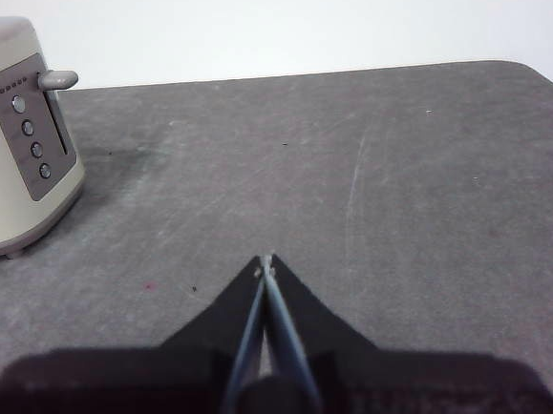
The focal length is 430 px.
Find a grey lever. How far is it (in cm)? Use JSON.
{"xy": [51, 80], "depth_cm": 37.0}
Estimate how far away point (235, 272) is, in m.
0.335
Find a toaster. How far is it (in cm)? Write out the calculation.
Location: (19, 170)
Edges: (18, 17), (18, 253)
Apparent span = 253 - 17 = 236 px
True span: about 20.1 cm
Depth = focal length * true span / apparent span = 430 * 20.1 / 236 = 36.6 cm
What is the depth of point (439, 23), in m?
0.694
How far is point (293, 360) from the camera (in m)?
0.085
